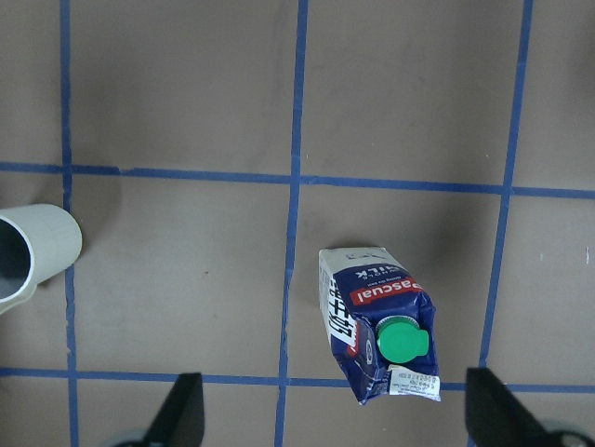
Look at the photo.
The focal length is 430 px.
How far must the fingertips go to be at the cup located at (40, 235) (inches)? 14 inches
